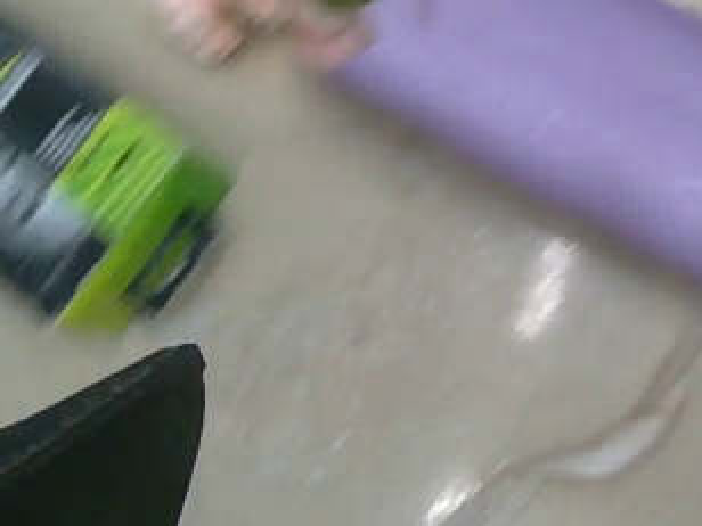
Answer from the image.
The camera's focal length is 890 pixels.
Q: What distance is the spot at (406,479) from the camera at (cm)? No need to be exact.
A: 41 cm.
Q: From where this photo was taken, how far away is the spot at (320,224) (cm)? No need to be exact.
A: 44 cm.
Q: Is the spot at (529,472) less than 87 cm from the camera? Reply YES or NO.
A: YES.
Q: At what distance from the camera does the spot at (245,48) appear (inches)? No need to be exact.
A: 18 in.
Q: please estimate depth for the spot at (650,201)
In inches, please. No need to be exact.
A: 14 in.
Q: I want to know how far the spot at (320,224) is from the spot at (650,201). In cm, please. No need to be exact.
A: 16 cm.
